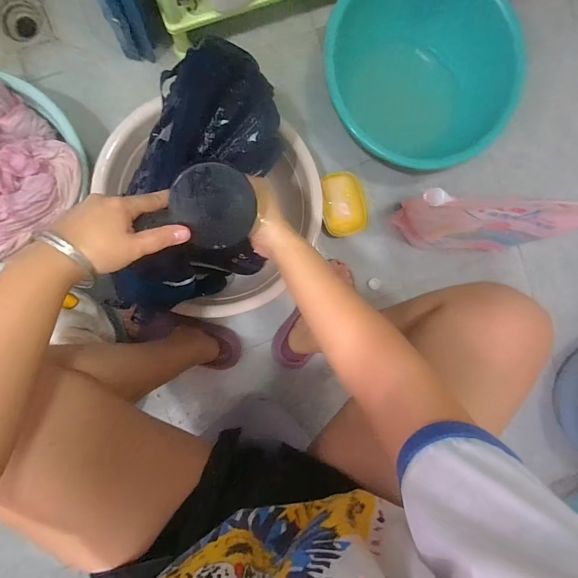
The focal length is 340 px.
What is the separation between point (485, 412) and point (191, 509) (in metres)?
0.373

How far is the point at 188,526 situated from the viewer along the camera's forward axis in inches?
16.53

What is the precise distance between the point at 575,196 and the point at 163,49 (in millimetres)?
1019

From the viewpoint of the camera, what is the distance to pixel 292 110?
0.753 m

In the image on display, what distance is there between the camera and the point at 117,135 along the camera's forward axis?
58.5 centimetres

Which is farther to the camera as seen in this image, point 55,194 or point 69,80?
point 69,80

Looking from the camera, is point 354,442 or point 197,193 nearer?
point 197,193

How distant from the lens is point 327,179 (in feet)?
2.389

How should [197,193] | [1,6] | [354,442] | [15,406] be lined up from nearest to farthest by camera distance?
[15,406]
[197,193]
[354,442]
[1,6]

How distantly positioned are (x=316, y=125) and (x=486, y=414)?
649 millimetres

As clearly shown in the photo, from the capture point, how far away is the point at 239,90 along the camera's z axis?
0.461 metres

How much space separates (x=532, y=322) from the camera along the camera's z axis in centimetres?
37.9

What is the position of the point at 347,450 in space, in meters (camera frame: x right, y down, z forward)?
(0.081, 0.224, 0.472)

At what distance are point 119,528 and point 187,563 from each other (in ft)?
0.470

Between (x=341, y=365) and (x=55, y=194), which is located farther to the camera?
(x=55, y=194)

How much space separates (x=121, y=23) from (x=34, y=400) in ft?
2.103

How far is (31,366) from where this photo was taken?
0.884 ft

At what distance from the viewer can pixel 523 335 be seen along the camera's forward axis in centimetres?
37.7

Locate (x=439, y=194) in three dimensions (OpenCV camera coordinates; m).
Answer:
(0.208, -0.132, 0.473)

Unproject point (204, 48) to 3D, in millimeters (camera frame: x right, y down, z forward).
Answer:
(-110, -311, 440)

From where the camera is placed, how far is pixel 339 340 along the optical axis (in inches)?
13.89

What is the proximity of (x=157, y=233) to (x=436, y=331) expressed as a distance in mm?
341

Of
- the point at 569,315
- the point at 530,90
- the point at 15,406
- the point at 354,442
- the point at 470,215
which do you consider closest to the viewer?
the point at 15,406
